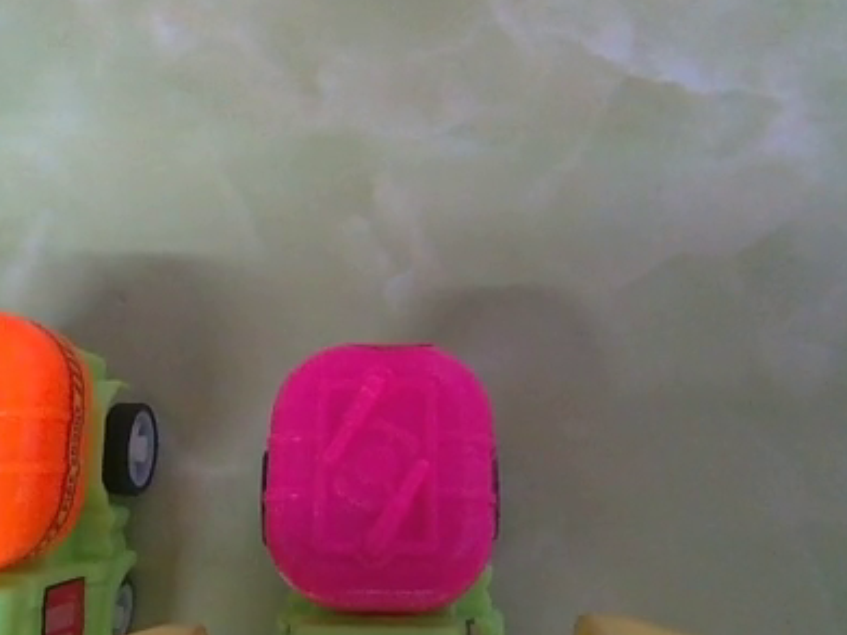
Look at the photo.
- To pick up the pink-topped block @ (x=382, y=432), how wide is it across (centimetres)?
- Around 2.5 cm
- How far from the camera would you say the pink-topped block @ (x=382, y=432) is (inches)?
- Around 3.5 in
